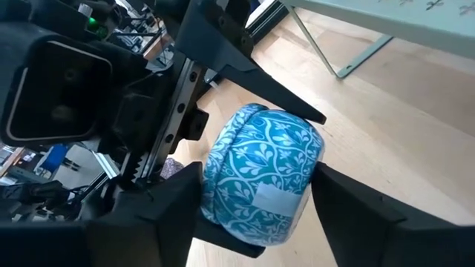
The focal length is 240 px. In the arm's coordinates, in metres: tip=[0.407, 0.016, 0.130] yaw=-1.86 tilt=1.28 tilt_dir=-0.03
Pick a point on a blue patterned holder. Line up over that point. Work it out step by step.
Blue patterned holder: pixel (266, 153)
Where the gripper would land: (259, 173)
Gap right in the image ≈ 0.012 m
Gap up in the image ≈ -0.004 m
Image right, in the arm's axes = (cos(yaw), sin(yaw)) = (cos(-1.86), sin(-1.86)) = (-0.285, -0.958)
Image up, in the arm's axes = (-sin(yaw), cos(yaw)) = (0.958, -0.285)
Move = gap right × image right + gap up × image up = 0.012 × (-0.285, -0.958) + (-0.004) × (0.958, -0.285) = (-0.007, -0.010) m
New position = tip + move = (0.407, 0.016) + (-0.007, -0.010) = (0.400, 0.006) m
Length of the move = √((-0.007)² + (-0.010)²) = 0.012 m
Lined up to begin with (within 0.02 m)? 0.012 < 0.02, so yes
